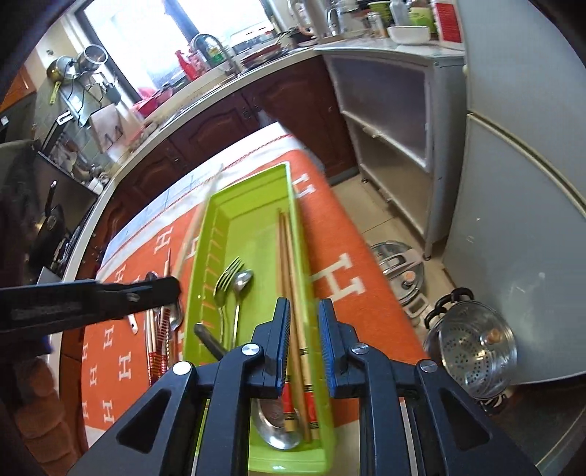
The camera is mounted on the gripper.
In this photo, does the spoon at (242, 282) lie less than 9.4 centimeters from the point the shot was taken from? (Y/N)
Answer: N.
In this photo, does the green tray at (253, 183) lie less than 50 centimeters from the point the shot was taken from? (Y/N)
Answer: Y.
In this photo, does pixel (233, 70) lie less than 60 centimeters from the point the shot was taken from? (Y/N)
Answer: N.
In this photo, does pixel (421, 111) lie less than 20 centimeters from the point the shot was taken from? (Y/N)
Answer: N.
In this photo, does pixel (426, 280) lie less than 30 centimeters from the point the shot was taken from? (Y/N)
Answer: N.
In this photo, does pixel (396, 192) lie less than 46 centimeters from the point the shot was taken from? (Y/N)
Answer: N.
